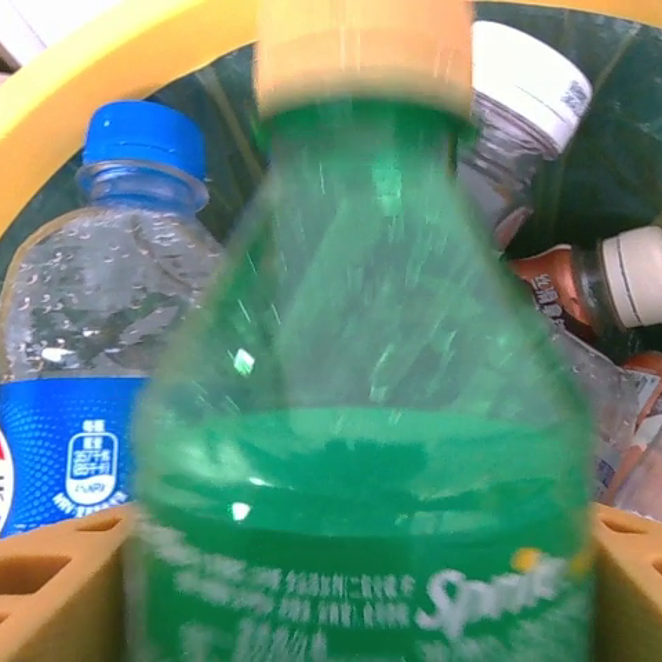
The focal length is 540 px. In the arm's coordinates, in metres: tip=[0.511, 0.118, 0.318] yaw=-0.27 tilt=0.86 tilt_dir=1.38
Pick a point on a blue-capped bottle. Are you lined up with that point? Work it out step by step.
Blue-capped bottle: pixel (97, 345)
Going straight down, the gripper lands at: (360, 523)
Offset right in the image ≈ -0.055 m
Offset up in the image ≈ 0.035 m
Image right, in the arm's axes = (cos(yaw), sin(yaw)) = (cos(-0.27), sin(-0.27)) = (0.964, -0.267)
Image up, in the arm's axes = (-sin(yaw), cos(yaw)) = (0.267, 0.964)
Move = offset right × image right + offset up × image up = -0.055 × (0.964, -0.267) + 0.035 × (0.267, 0.964) = (-0.044, 0.048) m
New position = tip + move = (0.511, 0.118) + (-0.044, 0.048) = (0.467, 0.166) m
Distance to move = √((-0.044)² + 0.048²) = 0.065 m
Lined up (within 0.02 m)? 0.065 ≥ 0.02, so no
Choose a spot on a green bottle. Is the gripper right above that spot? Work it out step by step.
Green bottle: pixel (360, 413)
Going straight down, the gripper lands at: (360, 523)
Offset right in the image ≈ 0.003 m
Offset up in the image ≈ 0.010 m
Image right, in the arm's axes = (cos(yaw), sin(yaw)) = (cos(-0.27), sin(-0.27)) = (0.964, -0.267)
Image up, in the arm's axes = (-sin(yaw), cos(yaw)) = (0.267, 0.964)
Move = offset right × image right + offset up × image up = 0.003 × (0.964, -0.267) + 0.010 × (0.267, 0.964) = (0.006, 0.009) m
New position = tip + move = (0.511, 0.118) + (0.006, 0.009) = (0.517, 0.127) m
Distance to move = √(0.006² + 0.009²) = 0.011 m
Lined up (within 0.02 m)? 0.011 < 0.02, so yes
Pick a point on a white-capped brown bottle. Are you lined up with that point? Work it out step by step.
White-capped brown bottle: pixel (610, 282)
Going straight down, the gripper lands at: (360, 523)
Offset right in the image ≈ 0.075 m
Offset up in the image ≈ 0.076 m
Image right, in the arm's axes = (cos(yaw), sin(yaw)) = (cos(-0.27), sin(-0.27)) = (0.964, -0.267)
Image up, in the arm's axes = (-sin(yaw), cos(yaw)) = (0.267, 0.964)
Move = offset right × image right + offset up × image up = 0.075 × (0.964, -0.267) + 0.076 × (0.267, 0.964) = (0.093, 0.053) m
New position = tip + move = (0.511, 0.118) + (0.093, 0.053) = (0.604, 0.171) m
Distance to move = √(0.093² + 0.053²) = 0.107 m
Lined up (within 0.02 m)? 0.107 ≥ 0.02, so no
